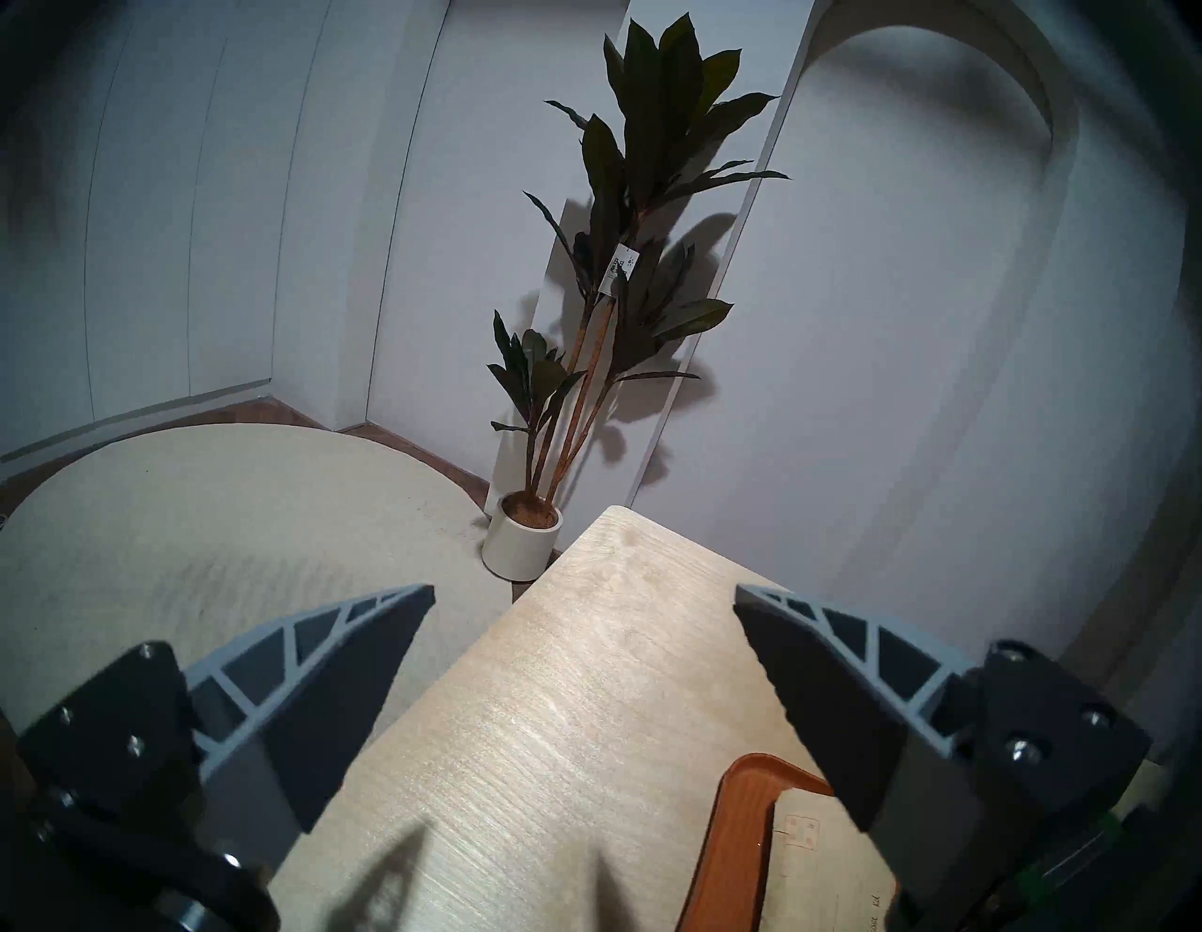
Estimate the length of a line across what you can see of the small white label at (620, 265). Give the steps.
Real size ≈ 12.1 cm
Endpoints: (607, 295), (629, 248)
Size in pixels = √((629 − 607)² + (295 − 248)²) = 52 px
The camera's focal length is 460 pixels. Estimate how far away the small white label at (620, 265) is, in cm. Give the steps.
Depth = focal length × real size / size in pixels = 460 × 12.1 / 52 = 107.0 cm
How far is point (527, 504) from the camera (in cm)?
145.4
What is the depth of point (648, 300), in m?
1.174
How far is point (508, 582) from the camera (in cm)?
138.0
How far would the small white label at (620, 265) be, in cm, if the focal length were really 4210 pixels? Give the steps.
Depth = focal length × real size / size in pixels = 4210 × 12.1 / 52 = 979.6 cm
